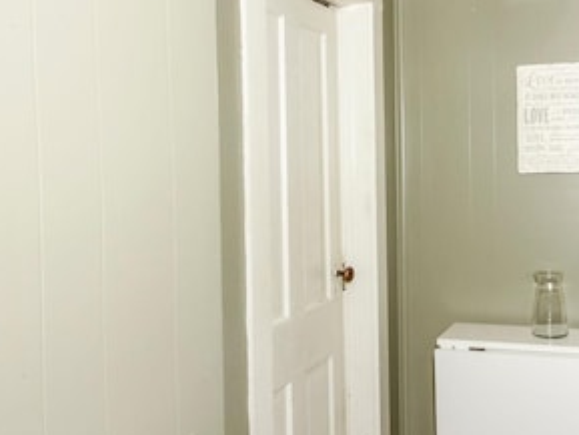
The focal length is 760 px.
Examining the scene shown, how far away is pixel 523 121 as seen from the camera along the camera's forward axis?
9.51 feet

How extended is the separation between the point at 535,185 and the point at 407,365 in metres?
0.92

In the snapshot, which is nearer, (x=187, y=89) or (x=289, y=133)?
(x=187, y=89)

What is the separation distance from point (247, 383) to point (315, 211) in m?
0.79

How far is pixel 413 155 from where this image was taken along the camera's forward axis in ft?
10.2

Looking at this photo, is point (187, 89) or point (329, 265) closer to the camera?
point (187, 89)

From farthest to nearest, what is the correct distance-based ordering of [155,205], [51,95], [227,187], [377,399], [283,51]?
[377,399] > [283,51] > [227,187] > [155,205] > [51,95]

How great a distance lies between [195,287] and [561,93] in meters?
1.85

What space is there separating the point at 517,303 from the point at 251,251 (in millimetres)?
1356

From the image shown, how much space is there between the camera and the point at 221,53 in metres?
1.95

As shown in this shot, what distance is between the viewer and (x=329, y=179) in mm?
2786

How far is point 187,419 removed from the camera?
1.56 metres

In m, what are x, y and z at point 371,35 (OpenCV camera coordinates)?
(0.31, -0.68, 2.82)

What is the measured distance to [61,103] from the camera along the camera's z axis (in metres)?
1.25

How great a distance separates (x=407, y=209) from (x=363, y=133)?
1.51ft

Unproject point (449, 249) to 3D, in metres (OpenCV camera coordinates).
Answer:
(0.66, 0.13, 3.07)

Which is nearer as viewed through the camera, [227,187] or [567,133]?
[227,187]

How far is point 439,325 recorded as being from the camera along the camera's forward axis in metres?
3.11

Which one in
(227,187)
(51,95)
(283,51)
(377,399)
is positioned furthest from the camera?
(377,399)

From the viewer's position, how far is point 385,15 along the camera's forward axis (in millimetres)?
3004

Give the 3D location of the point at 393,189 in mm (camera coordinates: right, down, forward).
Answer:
(429, -115, 3087)

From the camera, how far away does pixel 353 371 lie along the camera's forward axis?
288 cm

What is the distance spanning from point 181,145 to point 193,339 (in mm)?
393
